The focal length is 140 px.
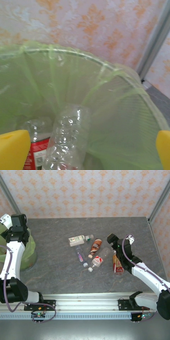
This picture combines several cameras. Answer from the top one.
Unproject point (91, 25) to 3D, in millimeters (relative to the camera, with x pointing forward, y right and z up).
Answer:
(252, 13, 108)

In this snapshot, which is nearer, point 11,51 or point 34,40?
point 11,51

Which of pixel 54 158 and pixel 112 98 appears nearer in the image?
pixel 112 98

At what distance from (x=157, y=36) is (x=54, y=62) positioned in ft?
1.160

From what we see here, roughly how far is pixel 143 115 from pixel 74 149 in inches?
6.15

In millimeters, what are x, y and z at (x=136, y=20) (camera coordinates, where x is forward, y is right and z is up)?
(321, 121, 151)

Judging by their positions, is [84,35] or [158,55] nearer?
[84,35]

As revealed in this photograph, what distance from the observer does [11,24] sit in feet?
0.577

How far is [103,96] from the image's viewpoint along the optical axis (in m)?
0.198

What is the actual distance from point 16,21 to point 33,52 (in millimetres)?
41

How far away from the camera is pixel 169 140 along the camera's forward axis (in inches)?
3.04

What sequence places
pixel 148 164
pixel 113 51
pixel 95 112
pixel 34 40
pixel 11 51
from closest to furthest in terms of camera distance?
pixel 148 164
pixel 11 51
pixel 34 40
pixel 95 112
pixel 113 51

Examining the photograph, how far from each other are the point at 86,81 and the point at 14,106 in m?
0.137

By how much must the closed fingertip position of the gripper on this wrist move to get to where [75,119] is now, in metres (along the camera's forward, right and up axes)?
(0.165, -0.023, -0.030)

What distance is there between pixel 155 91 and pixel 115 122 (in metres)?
0.376

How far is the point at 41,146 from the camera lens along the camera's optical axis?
0.254 m

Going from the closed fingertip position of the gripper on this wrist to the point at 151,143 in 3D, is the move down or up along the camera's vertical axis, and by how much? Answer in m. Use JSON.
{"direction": "down", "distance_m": 0.023}

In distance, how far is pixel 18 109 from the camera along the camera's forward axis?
0.829 ft

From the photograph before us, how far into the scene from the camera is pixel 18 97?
23.4cm

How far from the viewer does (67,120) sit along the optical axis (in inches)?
10.33

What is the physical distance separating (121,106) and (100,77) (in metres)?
0.047

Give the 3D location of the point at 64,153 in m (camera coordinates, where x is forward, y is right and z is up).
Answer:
(0.246, -0.035, -0.121)

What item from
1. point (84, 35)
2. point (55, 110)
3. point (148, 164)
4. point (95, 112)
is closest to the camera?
point (148, 164)

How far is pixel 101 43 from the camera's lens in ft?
0.990

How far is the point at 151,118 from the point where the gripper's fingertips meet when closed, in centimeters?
7.8

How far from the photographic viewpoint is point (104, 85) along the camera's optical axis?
18.8 centimetres

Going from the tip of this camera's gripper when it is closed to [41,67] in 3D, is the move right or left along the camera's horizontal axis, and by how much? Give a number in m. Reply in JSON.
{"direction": "left", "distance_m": 0.069}
